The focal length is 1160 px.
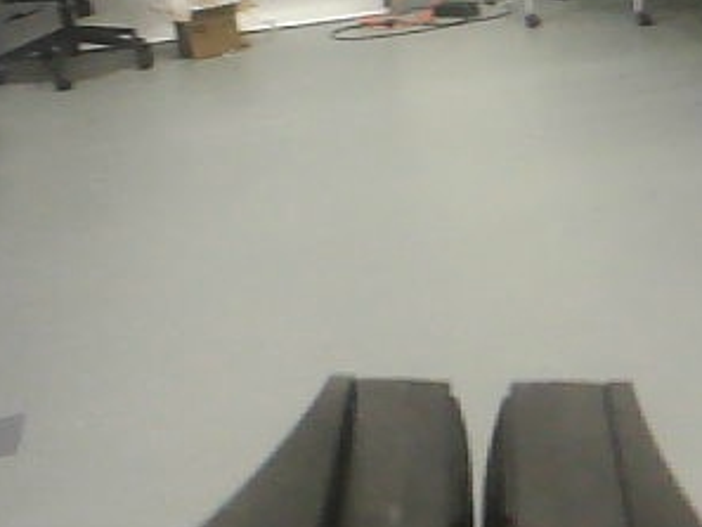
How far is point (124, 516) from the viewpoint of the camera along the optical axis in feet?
5.946

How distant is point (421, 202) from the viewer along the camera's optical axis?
2.845 m

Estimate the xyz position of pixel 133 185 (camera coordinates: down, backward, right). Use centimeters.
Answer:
(-21.7, -325.8, -59.7)

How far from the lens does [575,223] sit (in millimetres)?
2586

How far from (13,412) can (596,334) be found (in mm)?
1056

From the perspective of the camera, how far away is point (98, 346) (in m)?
2.358

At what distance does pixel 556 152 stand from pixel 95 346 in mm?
1328

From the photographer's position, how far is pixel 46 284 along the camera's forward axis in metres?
2.684

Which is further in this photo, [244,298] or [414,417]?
[244,298]

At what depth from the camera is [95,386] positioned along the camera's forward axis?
2.210m

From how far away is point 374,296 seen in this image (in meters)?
2.390

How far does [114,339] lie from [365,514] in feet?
7.669

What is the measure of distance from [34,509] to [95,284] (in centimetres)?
84.8

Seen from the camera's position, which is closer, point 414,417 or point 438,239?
point 414,417

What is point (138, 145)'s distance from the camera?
3621 millimetres

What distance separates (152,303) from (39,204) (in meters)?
0.841

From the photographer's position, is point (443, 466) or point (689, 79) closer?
point (443, 466)

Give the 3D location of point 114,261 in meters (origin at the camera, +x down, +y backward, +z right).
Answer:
(-0.008, -2.767, -0.547)

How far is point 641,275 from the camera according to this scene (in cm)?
231.0

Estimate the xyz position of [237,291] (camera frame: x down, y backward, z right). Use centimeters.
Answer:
(5.9, -251.1, -24.1)

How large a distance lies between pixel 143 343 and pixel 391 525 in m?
2.288

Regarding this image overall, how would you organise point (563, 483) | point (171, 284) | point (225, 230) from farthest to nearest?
point (225, 230) → point (171, 284) → point (563, 483)

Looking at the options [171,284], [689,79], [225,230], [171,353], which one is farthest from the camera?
[689,79]
